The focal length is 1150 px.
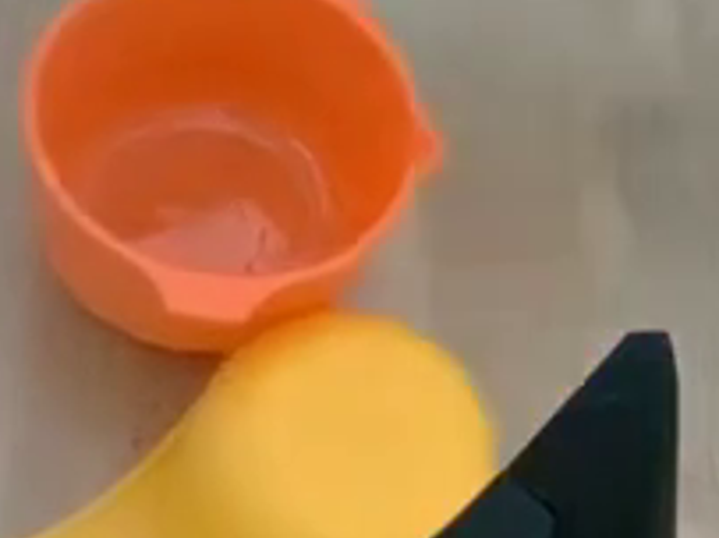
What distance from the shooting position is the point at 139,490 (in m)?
0.264

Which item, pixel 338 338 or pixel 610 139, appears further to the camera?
pixel 610 139

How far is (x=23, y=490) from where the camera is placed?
0.262m

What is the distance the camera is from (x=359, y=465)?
23.8 cm

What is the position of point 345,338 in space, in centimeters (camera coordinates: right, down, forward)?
(-0.2, 1.4, 25.0)

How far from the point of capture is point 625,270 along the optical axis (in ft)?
1.059

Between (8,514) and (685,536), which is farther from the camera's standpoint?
(685,536)

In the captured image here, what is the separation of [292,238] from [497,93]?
0.085 m

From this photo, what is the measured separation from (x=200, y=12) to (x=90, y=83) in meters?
0.030

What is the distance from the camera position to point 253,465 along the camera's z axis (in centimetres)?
23.5

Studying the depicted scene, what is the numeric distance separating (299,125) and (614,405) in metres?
0.221

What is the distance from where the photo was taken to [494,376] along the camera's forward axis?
0.299 metres

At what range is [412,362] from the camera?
0.252m

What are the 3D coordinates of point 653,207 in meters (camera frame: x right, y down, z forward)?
(0.089, -0.018, 0.336)

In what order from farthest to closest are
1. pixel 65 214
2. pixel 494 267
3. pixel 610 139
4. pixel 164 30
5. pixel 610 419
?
pixel 610 139 > pixel 494 267 > pixel 164 30 > pixel 65 214 > pixel 610 419

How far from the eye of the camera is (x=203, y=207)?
29.5 centimetres

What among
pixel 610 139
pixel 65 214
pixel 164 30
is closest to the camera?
pixel 65 214

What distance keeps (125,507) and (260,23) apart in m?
0.114

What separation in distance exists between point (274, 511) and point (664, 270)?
0.483 feet

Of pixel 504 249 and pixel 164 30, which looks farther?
pixel 504 249

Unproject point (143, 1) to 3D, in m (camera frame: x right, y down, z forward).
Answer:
(-0.047, -0.061, 0.268)

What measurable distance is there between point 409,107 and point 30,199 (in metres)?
0.095

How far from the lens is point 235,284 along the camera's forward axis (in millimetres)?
242
